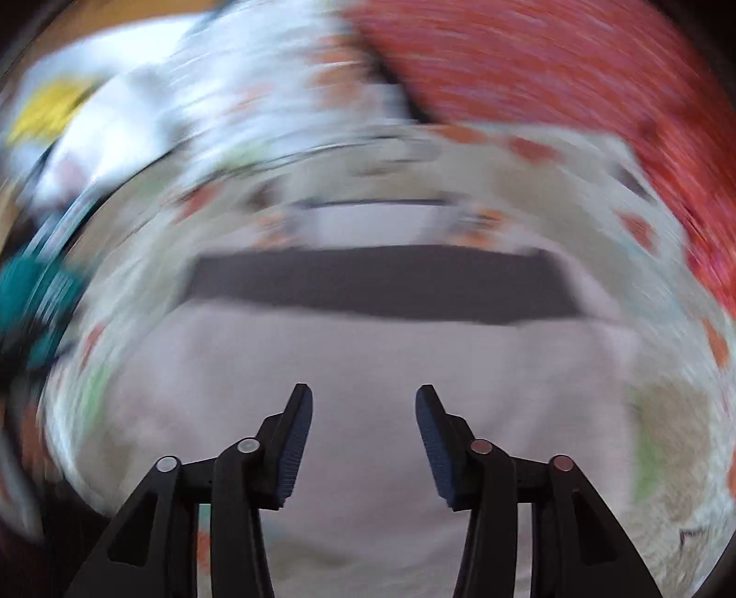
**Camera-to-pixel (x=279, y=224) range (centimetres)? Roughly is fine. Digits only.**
33

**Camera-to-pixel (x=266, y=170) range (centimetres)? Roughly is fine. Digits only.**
43

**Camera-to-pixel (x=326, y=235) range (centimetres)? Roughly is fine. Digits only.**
29

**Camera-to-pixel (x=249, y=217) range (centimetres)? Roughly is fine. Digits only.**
36

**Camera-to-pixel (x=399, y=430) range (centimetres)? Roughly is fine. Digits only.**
16

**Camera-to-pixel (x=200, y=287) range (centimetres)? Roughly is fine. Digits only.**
30

